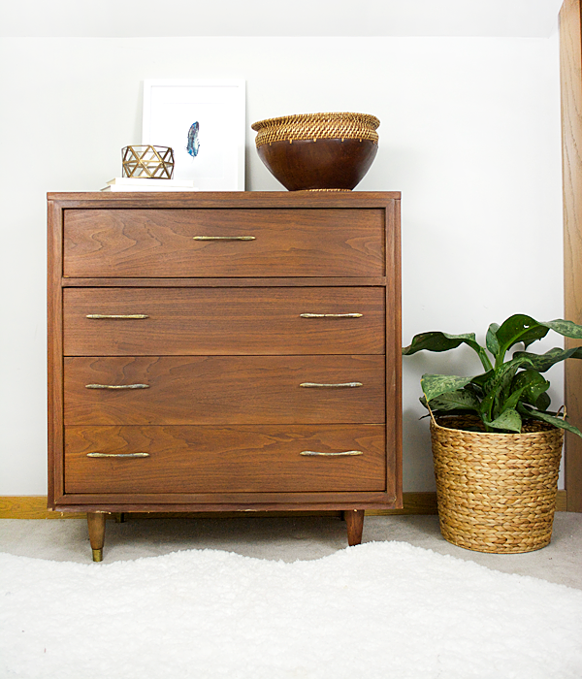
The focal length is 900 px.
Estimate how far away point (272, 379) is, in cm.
234.2
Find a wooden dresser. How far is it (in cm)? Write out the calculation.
Pixel: (225, 355)
Edges: (50, 355), (400, 352)
Size in pixels = sqrt((400 - 50)**2 + (355 - 352)**2) = 350 px
True size ~ 90.7 cm
Distance from the camera = focal length * true size / size in pixels = 900 * 90.7 / 350 = 233.2 cm
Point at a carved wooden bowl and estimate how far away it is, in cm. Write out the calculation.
Pixel: (318, 149)
Edges: (257, 150), (377, 148)
Size in pixels = sqrt((377 - 257)**2 + (150 - 148)**2) = 120 px
True size ~ 32.2 cm
Distance from the camera = focal length * true size / size in pixels = 900 * 32.2 / 120 = 241.5 cm
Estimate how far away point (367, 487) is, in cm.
236.2
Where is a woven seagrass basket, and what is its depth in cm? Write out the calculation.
Pixel: (496, 484)
Edges: (453, 416), (535, 549)
Size in pixels = sqrt((535 - 453)**2 + (549 - 416)**2) = 156 px
True size ~ 42.0 cm
Distance from the camera = focal length * true size / size in pixels = 900 * 42.0 / 156 = 242.3 cm
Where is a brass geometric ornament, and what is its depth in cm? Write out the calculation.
Pixel: (147, 162)
Edges: (121, 160), (173, 164)
Size in pixels = sqrt((173 - 121)**2 + (164 - 160)**2) = 52 px
True size ~ 14.1 cm
Distance from the camera = focal length * true size / size in pixels = 900 * 14.1 / 52 = 244.0 cm
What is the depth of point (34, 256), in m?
2.723
